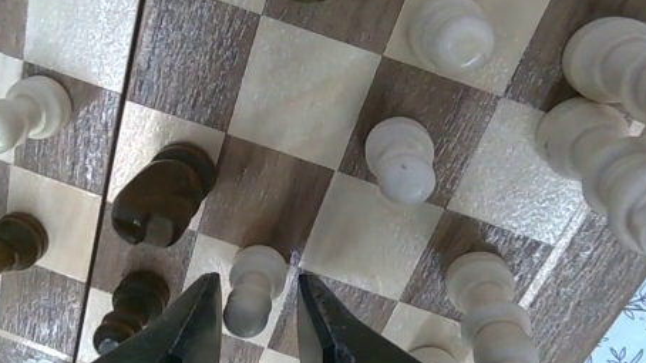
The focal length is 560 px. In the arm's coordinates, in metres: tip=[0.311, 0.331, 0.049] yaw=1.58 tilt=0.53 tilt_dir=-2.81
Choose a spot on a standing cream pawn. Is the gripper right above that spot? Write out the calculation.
Standing cream pawn: at (252, 298)
Spot straight below the gripper: (255, 290)
Gap right in the image ≈ 0.001 m
Gap up in the image ≈ 0.003 m
Image right, in the arm's axes = (cos(yaw), sin(yaw)) = (cos(1.58), sin(1.58)) = (-0.009, 1.000)
Image up, in the arm's axes = (-sin(yaw), cos(yaw)) = (-1.000, -0.009)
Move = gap right * image right + gap up * image up = 0.001 * (-0.009, 1.000) + 0.003 * (-1.000, -0.009) = (-0.003, 0.001) m
Goal = tip + move = (0.311, 0.331) + (-0.003, 0.001) = (0.308, 0.332) m
Distance to move = sqrt((-0.003)^2 + 0.001^2) = 0.003 m
Lined up (within 0.02 m)? 0.003 < 0.02, so yes
